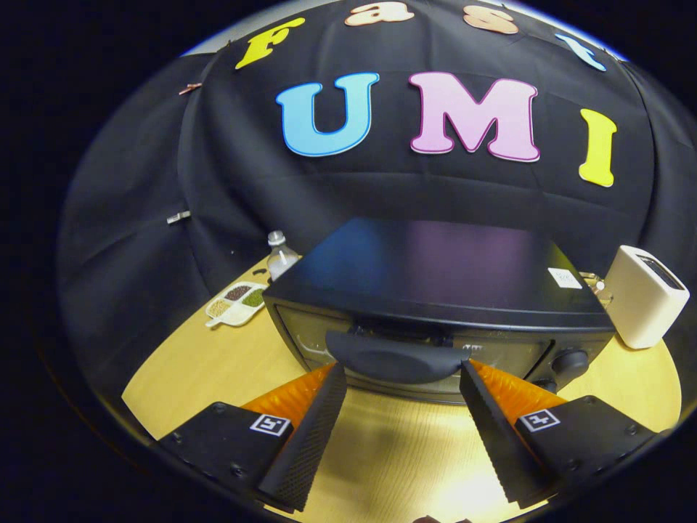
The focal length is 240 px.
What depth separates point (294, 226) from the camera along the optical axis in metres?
0.780

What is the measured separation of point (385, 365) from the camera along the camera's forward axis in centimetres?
14.1

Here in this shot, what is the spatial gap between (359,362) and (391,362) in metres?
0.023

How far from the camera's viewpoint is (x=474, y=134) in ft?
1.641

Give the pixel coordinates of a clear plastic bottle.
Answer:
(280, 258)

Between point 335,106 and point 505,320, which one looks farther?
point 335,106

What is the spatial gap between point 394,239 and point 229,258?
80.7 centimetres

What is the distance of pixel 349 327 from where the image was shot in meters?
0.176

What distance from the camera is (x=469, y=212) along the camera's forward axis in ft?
1.993

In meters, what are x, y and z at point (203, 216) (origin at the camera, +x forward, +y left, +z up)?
(0.784, 0.575, 0.201)

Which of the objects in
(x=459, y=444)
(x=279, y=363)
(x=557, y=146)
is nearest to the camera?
(x=459, y=444)

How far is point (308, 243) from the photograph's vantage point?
801mm

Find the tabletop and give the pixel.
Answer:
[393,449]

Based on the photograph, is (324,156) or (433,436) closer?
(433,436)

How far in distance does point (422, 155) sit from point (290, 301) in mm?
597

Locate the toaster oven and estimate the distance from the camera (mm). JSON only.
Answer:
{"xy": [436, 304], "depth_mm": 160}

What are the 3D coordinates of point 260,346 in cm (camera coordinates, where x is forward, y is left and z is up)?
(37.7, 16.4, -16.6)

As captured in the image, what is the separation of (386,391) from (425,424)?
70 mm

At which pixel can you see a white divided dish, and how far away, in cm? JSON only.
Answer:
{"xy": [237, 303], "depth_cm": 49.4}

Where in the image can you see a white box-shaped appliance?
(647, 304)

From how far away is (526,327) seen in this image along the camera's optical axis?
0.399 ft

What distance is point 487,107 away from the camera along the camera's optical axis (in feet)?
1.452

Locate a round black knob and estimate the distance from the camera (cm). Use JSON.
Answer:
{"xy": [570, 362], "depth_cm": 10.9}
